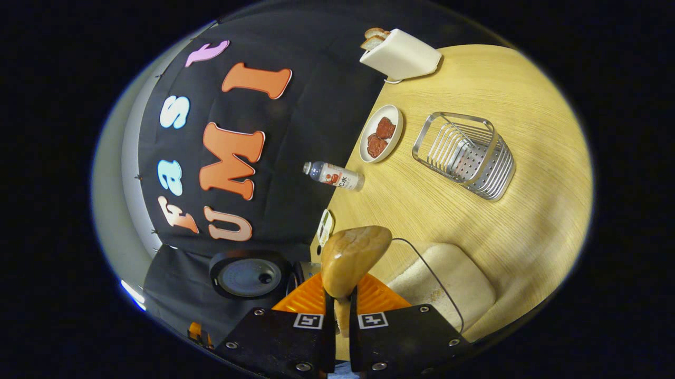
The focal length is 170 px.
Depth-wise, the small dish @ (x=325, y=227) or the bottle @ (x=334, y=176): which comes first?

bottle

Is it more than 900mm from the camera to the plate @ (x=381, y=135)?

No.

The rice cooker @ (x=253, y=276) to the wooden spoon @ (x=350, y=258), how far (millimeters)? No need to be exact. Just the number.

449

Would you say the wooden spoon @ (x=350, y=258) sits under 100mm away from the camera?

Yes.

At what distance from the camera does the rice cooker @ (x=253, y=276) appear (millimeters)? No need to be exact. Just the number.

379

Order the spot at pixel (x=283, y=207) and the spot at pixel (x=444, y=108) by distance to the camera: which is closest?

spot at pixel (x=444, y=108)

